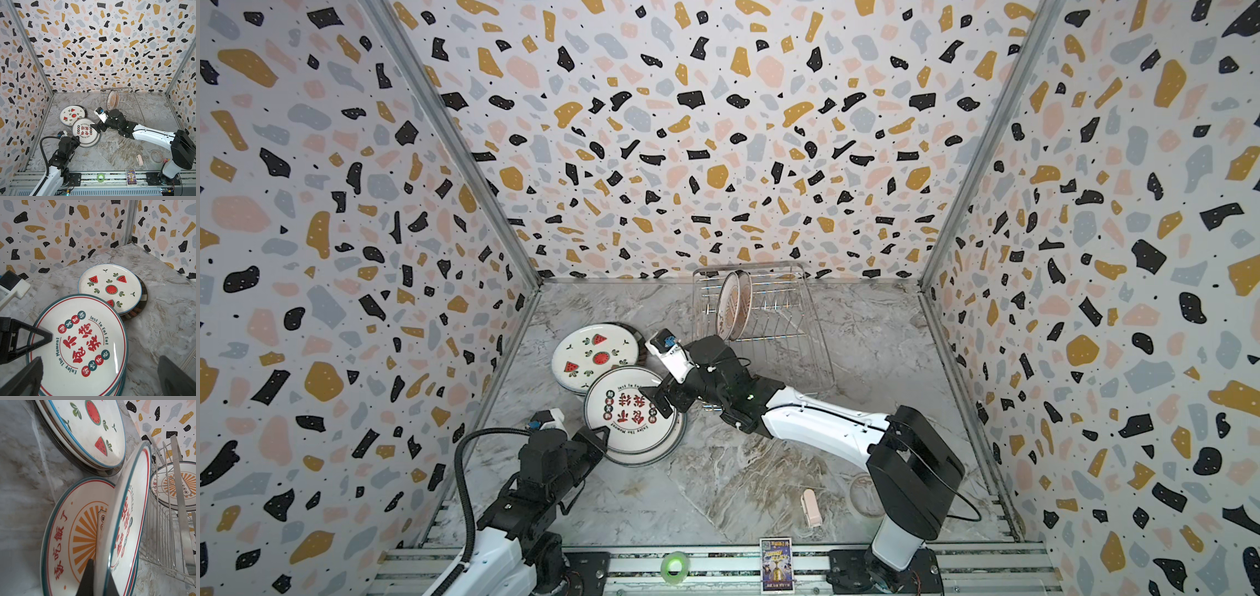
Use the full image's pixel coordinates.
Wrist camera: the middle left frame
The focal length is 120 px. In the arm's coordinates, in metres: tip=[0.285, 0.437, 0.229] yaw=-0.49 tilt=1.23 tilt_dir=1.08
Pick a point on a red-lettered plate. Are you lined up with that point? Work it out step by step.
Red-lettered plate: at (81, 345)
Going straight down, the gripper lands at: (101, 393)
Gap right in the picture: about -0.043 m
Gap up in the picture: about 0.071 m
Picture right, in the arm's axes = (cos(yaw), sin(yaw)) = (cos(-0.49), sin(-0.49)) = (0.882, -0.471)
Picture up, in the arm's axes = (-sin(yaw), cos(yaw)) = (0.471, 0.882)
Move = gap right * picture right + gap up * picture up = -0.043 * (0.882, -0.471) + 0.071 * (0.471, 0.882) = (-0.004, 0.083) m
Target = tip + move = (0.285, 0.437) + (-0.004, 0.083) = (0.281, 0.520) m
Length of the move = sqrt((-0.004)^2 + 0.083^2) = 0.083 m
Lined up (within 0.02 m)? 0.083 >= 0.02, so no
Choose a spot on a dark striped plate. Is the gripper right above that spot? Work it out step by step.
Dark striped plate: at (140, 304)
Going straight down, the gripper lands at: (101, 393)
Gap right in the picture: about 0.118 m
Gap up in the picture: about 0.204 m
Picture right, in the arm's axes = (cos(yaw), sin(yaw)) = (cos(-0.49), sin(-0.49)) = (0.882, -0.471)
Picture up, in the arm's axes = (-sin(yaw), cos(yaw)) = (0.471, 0.882)
Move = gap right * picture right + gap up * picture up = 0.118 * (0.882, -0.471) + 0.204 * (0.471, 0.882) = (0.200, 0.124) m
Target = tip + move = (0.285, 0.437) + (0.200, 0.124) = (0.485, 0.561) m
Length of the move = sqrt(0.200^2 + 0.124^2) = 0.235 m
Lined up (within 0.02 m)? 0.235 >= 0.02, so no
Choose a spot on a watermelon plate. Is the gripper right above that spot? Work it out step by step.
Watermelon plate: at (110, 287)
Going straight down, the gripper lands at: (101, 393)
Gap right in the picture: about 0.026 m
Gap up in the picture: about 0.261 m
Picture right, in the arm's axes = (cos(yaw), sin(yaw)) = (cos(-0.49), sin(-0.49)) = (0.882, -0.471)
Picture up, in the arm's axes = (-sin(yaw), cos(yaw)) = (0.471, 0.882)
Move = gap right * picture right + gap up * picture up = 0.026 * (0.882, -0.471) + 0.261 * (0.471, 0.882) = (0.146, 0.218) m
Target = tip + move = (0.285, 0.437) + (0.146, 0.218) = (0.431, 0.655) m
Length of the move = sqrt(0.146^2 + 0.218^2) = 0.262 m
Lined up (within 0.02 m)? 0.262 >= 0.02, so no
